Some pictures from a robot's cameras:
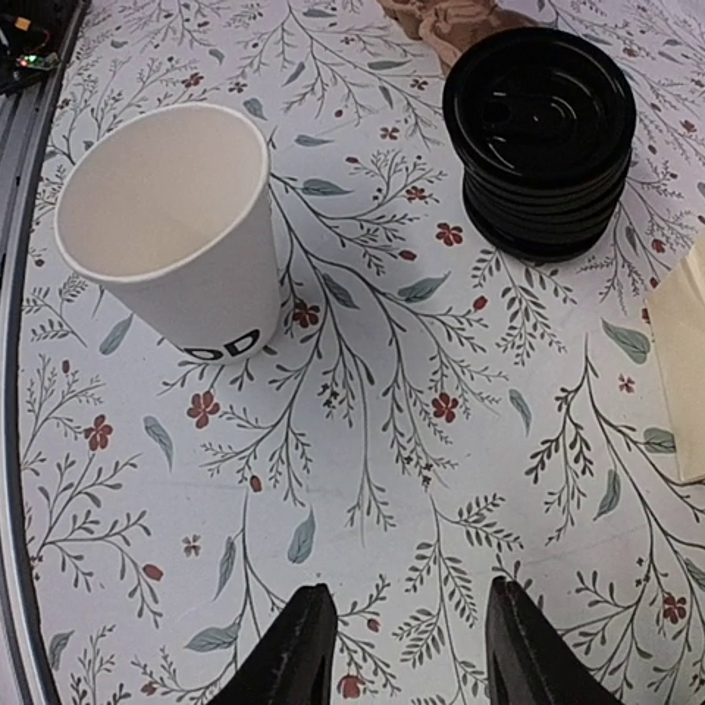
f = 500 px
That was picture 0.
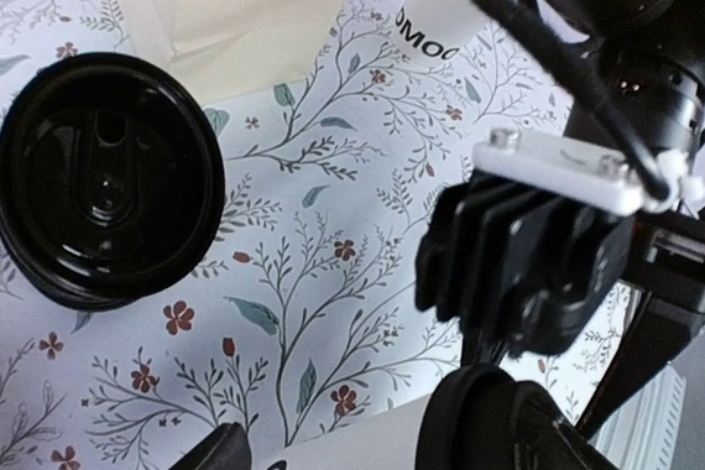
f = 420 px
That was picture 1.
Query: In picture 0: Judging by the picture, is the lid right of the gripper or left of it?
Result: right
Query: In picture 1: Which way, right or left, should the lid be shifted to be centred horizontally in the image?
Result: right
